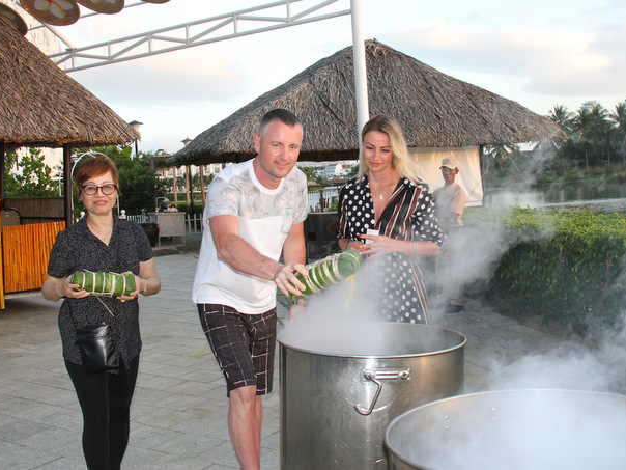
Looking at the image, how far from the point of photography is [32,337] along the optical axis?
6726 millimetres

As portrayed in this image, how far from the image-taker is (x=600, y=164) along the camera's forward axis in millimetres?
13911

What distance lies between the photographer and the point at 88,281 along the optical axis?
2.61 metres

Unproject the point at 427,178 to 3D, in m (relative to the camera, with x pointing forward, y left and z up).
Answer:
(11.61, -2.15, 1.05)

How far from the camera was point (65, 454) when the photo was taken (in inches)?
138

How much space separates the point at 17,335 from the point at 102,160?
15.8 ft

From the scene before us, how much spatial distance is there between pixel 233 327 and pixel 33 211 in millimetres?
7792

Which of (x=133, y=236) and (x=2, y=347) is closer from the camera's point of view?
(x=133, y=236)

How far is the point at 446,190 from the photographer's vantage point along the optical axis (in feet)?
23.1

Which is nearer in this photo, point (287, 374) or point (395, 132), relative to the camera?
point (287, 374)

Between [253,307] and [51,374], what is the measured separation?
316 cm

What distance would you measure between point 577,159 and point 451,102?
16.7 ft

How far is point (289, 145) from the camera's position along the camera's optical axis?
269 centimetres

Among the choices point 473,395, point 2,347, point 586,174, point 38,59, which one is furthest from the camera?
point 586,174

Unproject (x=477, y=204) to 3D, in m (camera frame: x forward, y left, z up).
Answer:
(11.88, -3.16, 0.58)

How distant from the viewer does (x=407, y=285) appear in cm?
308

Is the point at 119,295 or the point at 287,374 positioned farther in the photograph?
the point at 119,295

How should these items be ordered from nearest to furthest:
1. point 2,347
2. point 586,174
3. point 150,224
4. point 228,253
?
point 228,253, point 2,347, point 586,174, point 150,224

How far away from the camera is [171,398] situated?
176 inches

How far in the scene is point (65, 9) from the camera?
8.40 metres

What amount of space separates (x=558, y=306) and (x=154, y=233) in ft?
43.6

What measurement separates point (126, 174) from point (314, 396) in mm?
21015

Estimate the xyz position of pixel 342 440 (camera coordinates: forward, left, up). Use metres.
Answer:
(2.11, -0.10, -0.70)
